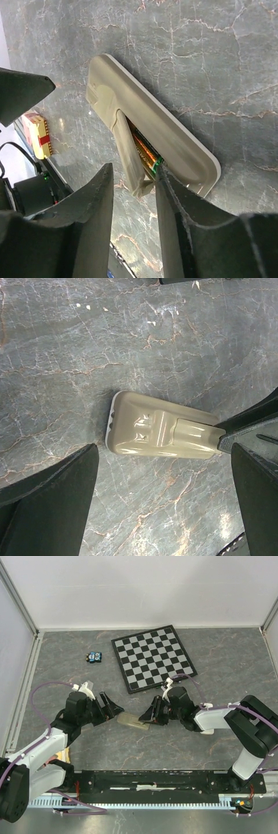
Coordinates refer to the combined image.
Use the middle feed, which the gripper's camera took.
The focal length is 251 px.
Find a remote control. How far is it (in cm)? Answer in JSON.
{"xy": [149, 432], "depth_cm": 19.9}
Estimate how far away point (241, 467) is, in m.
0.14
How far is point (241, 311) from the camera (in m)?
0.30
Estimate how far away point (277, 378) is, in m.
0.40
